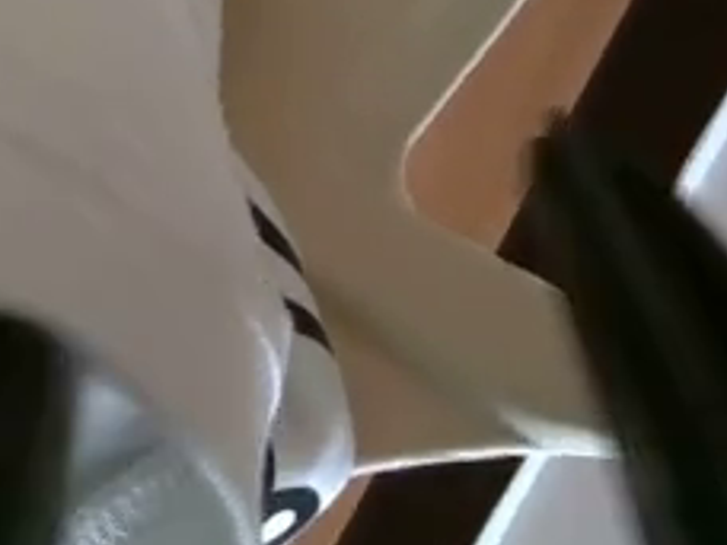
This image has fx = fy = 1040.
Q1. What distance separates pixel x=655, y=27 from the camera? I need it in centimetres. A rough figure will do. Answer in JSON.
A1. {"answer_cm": 68}

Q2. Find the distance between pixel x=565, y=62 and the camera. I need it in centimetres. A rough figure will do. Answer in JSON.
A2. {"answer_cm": 65}

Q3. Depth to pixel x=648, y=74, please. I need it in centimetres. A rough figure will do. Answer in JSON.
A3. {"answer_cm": 68}

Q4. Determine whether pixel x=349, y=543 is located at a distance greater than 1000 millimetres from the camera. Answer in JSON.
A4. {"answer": false}

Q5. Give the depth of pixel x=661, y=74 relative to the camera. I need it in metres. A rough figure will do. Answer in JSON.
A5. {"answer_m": 0.67}

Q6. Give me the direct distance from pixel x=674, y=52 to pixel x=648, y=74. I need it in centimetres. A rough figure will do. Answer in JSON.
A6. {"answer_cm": 2}

